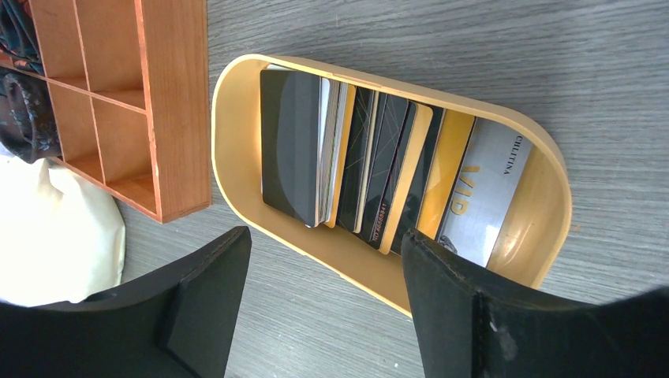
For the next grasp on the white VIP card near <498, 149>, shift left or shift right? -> Right.
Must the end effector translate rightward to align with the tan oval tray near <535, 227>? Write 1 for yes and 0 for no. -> 1
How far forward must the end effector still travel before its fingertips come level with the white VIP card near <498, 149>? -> Approximately 1.1 inches.
